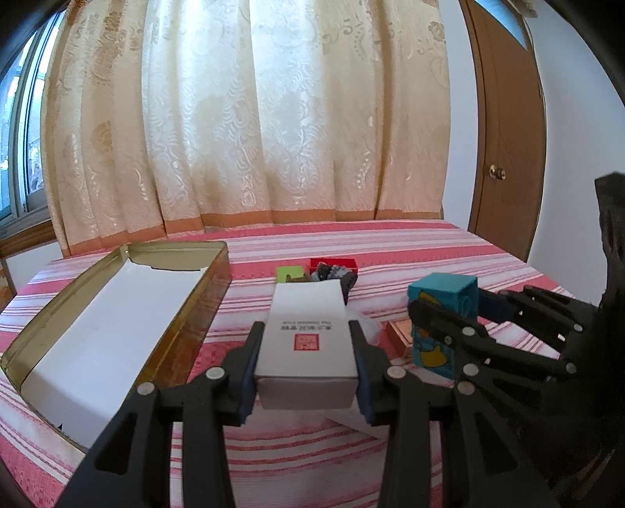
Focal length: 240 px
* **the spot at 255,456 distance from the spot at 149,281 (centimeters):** 27.9
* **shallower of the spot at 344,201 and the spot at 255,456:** spot at 255,456
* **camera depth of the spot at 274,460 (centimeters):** 11.3
